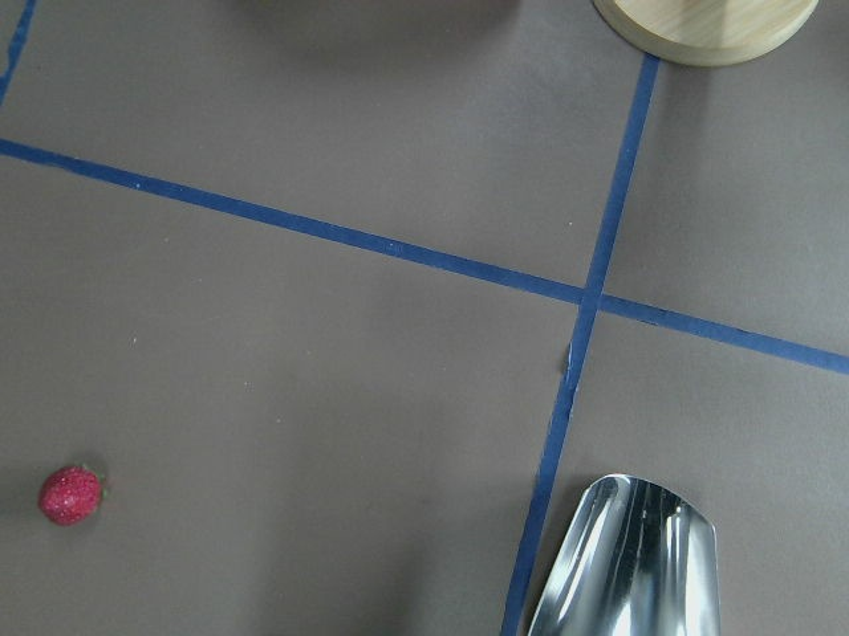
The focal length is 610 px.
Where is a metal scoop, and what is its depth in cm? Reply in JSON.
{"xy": [634, 566], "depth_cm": 32.2}
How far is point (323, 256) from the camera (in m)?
0.374
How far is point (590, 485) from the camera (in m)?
0.336
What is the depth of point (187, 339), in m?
0.371
